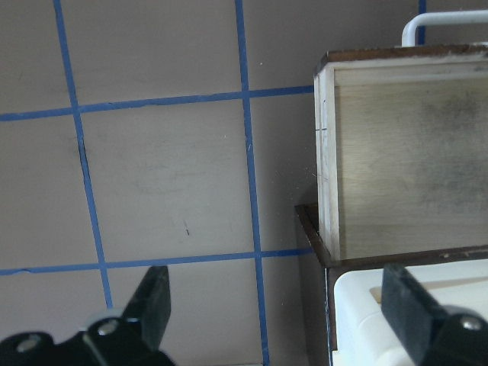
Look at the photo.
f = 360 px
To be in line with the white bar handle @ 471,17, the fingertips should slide 20 cm right.
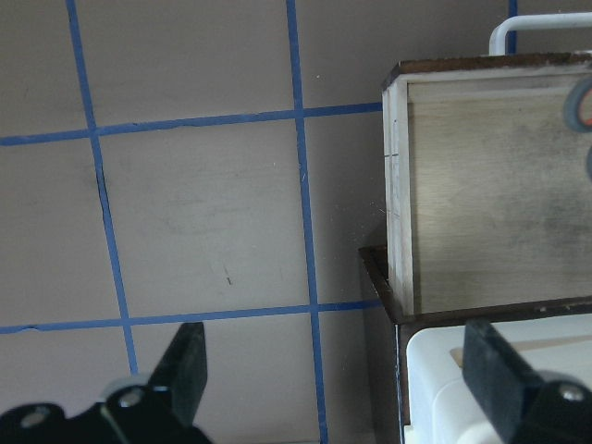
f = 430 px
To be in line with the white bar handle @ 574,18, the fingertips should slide 20 cm right.
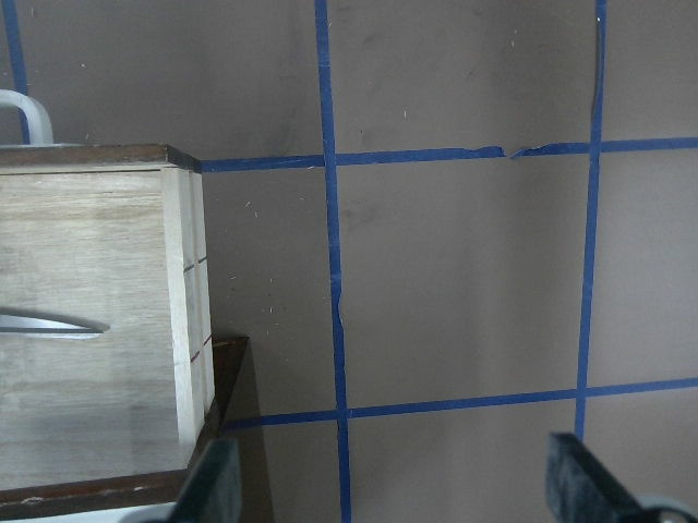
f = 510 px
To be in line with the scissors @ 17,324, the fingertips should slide 22 cm left.
